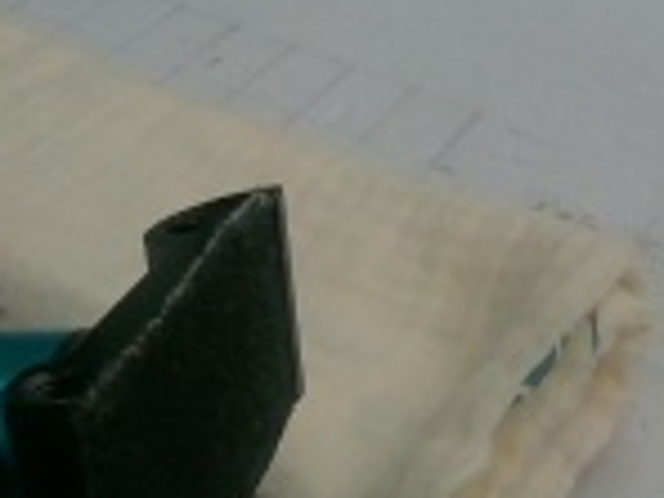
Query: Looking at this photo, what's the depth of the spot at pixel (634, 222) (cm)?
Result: approx. 21.7 cm
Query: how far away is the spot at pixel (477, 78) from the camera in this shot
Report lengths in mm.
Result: approx. 259 mm
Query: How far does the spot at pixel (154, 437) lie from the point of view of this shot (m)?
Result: approx. 0.081 m
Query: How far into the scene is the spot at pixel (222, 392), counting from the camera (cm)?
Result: approx. 9.3 cm
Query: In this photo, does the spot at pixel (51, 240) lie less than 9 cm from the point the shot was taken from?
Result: no
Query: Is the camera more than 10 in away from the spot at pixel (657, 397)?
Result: no
